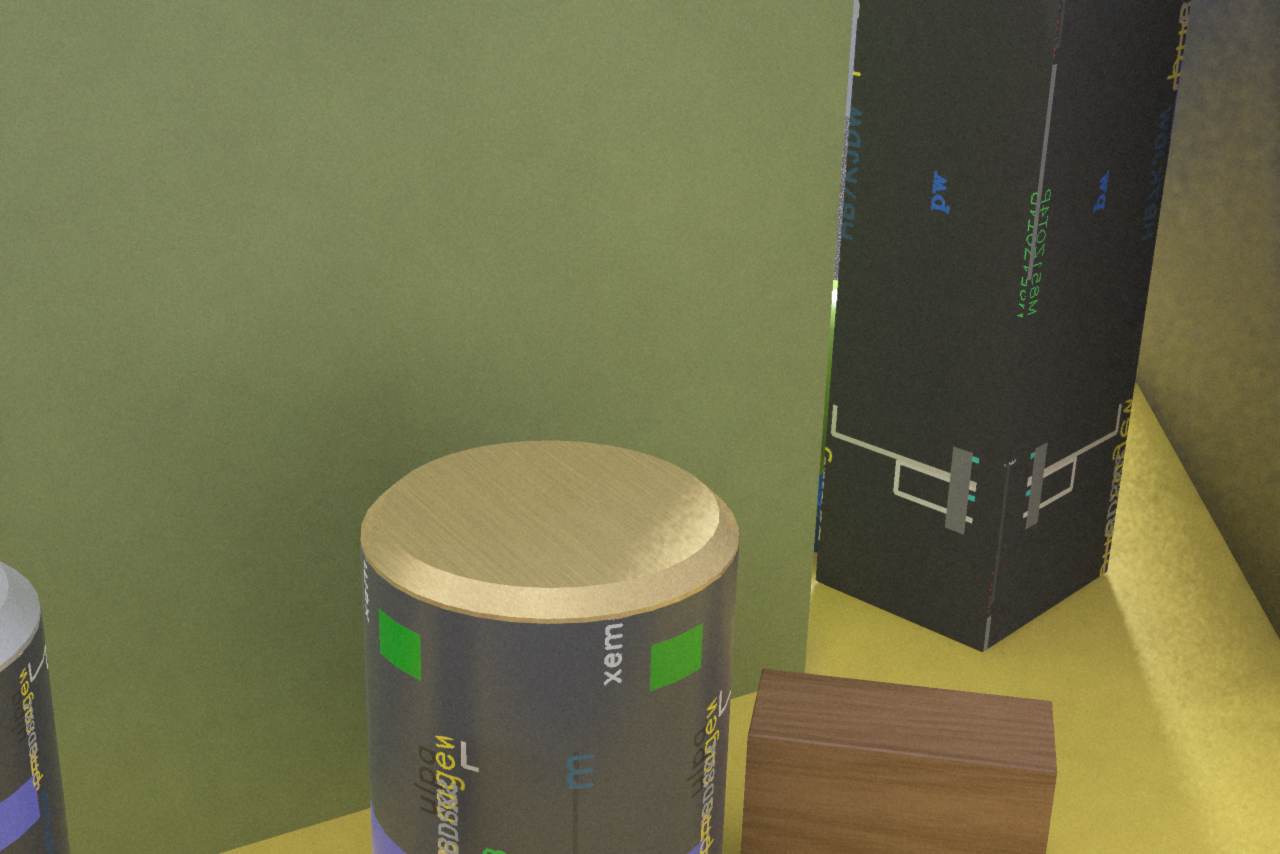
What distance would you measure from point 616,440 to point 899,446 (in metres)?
0.113

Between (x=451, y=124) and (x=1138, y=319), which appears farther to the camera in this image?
(x=1138, y=319)

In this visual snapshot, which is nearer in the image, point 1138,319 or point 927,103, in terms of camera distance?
point 927,103

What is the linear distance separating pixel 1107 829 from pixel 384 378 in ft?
0.688

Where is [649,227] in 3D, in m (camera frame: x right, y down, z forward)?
(0.002, -0.047, 0.420)

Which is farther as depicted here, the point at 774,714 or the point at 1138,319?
the point at 1138,319

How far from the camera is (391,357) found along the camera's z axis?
397 mm

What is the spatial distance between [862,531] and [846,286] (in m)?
0.076

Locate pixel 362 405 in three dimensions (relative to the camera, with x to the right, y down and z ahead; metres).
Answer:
(-0.062, -0.005, 0.397)

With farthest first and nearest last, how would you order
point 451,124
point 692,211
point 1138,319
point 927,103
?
point 1138,319
point 927,103
point 692,211
point 451,124

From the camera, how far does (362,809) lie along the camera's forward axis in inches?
17.23

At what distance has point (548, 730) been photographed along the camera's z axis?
0.322 meters

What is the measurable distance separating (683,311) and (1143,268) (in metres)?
0.164

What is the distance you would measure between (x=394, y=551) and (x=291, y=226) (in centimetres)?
8.4

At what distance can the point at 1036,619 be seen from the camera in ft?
1.760

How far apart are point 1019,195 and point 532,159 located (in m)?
0.142

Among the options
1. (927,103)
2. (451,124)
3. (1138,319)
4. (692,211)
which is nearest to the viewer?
(451,124)

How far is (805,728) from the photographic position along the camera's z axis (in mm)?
392

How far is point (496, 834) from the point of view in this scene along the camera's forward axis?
1.091 ft

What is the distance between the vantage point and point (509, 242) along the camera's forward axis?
0.402m

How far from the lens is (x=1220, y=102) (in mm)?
526

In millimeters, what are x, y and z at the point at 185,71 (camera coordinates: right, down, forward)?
(-90, -70, 350)

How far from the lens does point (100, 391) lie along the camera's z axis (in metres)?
0.365
